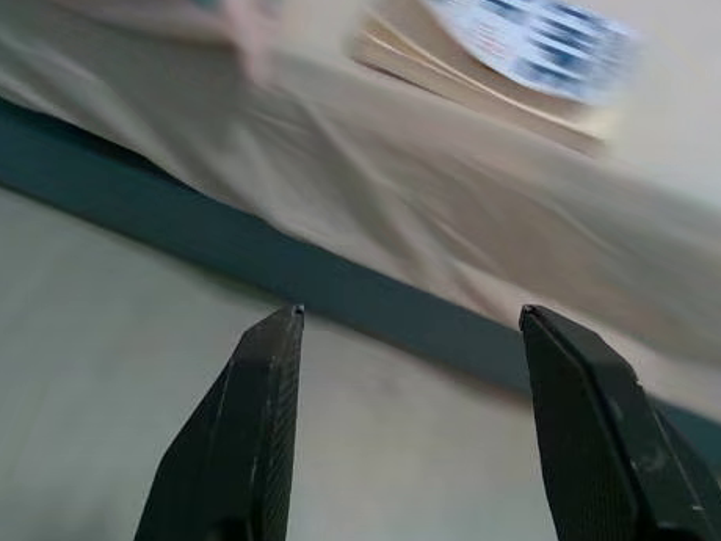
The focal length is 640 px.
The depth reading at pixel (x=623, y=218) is 38 cm.
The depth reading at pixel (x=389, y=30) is 39 cm.
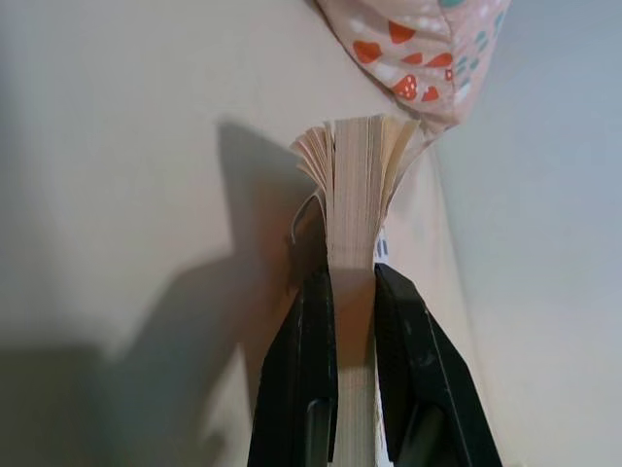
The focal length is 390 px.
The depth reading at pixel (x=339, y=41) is 33 cm.
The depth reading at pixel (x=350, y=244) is 11 cm.
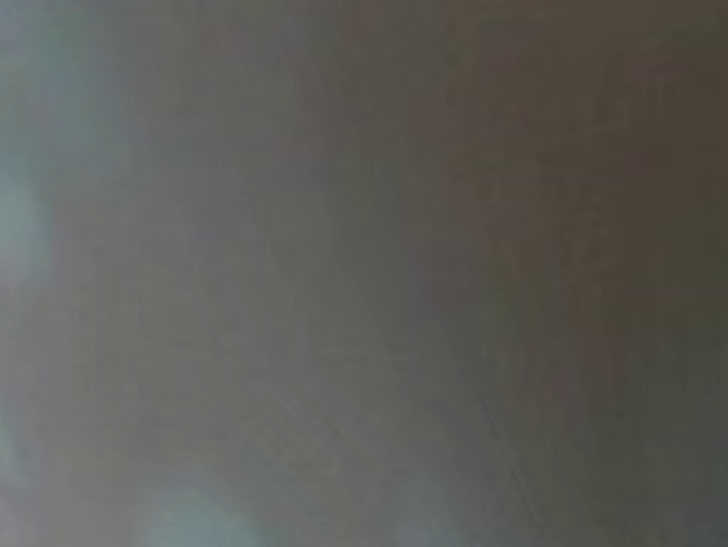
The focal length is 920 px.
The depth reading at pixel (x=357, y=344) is 11 cm.
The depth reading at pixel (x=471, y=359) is 10 cm.
